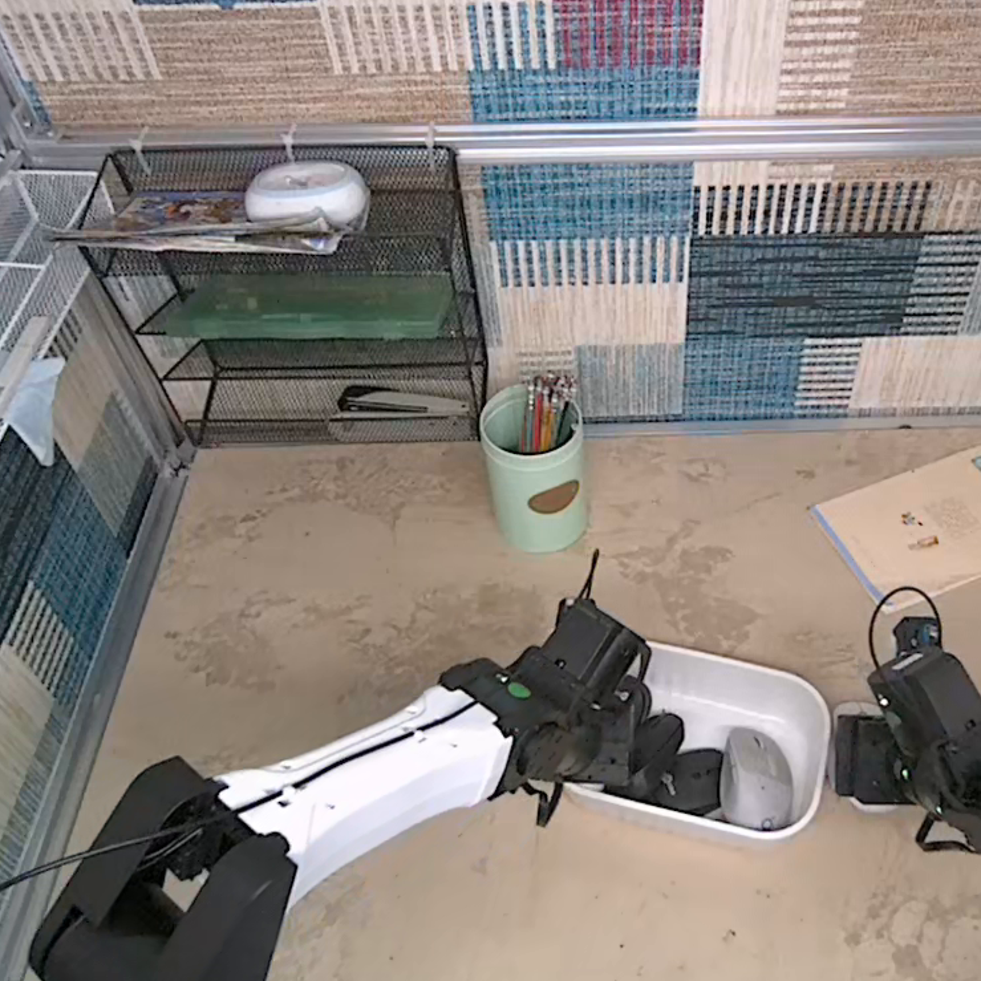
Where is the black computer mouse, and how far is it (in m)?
(690, 783), 0.913 m
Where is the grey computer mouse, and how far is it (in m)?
(757, 782), 0.889 m
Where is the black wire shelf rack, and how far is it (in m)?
(301, 294), 1.096 m
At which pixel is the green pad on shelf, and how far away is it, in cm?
(211, 305), 100.7 cm
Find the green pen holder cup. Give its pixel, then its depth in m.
(539, 498), 1.040 m
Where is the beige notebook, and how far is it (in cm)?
(911, 535), 112.2 cm
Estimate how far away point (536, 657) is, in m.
0.70
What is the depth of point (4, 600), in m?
0.94
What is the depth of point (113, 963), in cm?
45.7
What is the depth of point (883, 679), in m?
0.71
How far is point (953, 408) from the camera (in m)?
1.27
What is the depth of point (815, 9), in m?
0.88
